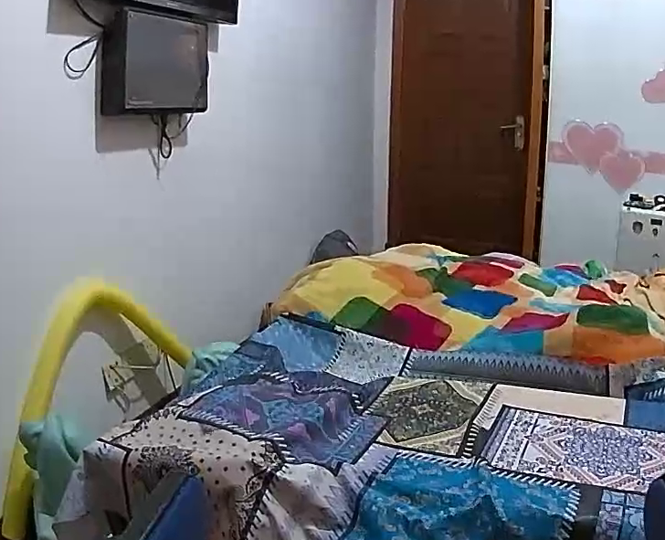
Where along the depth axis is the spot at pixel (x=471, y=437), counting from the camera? 0.73 m, roughly.
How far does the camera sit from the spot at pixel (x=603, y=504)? I'd estimate 0.56 m.
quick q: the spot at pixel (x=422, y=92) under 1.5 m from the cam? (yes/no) No
